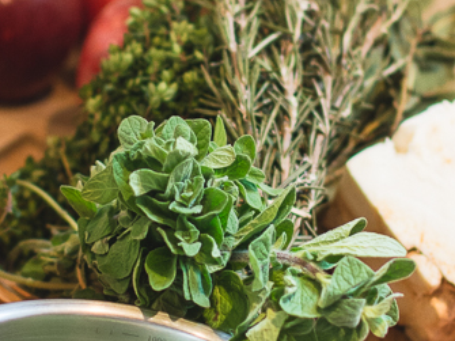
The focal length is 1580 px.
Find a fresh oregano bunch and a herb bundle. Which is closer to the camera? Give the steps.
Fresh oregano bunch: at (220, 252), depth: about 52.8 cm
Herb bundle: at (269, 75), depth: about 65.6 cm
Comparison: 52.8 < 65.6
Closer: fresh oregano bunch
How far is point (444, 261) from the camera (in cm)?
62.5
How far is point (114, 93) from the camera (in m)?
0.661
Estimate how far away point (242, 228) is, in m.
0.541
